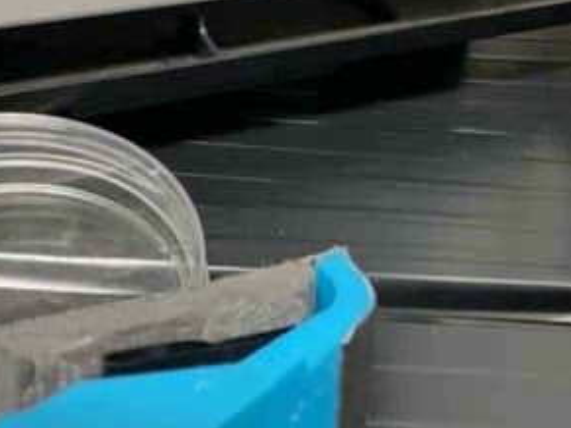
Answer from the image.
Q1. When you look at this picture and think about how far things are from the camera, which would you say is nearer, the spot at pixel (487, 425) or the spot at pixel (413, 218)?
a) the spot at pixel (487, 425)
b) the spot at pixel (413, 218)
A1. a

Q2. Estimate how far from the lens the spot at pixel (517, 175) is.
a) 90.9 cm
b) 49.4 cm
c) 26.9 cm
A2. c

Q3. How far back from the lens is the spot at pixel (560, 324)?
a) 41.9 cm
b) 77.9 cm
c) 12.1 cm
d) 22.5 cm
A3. d

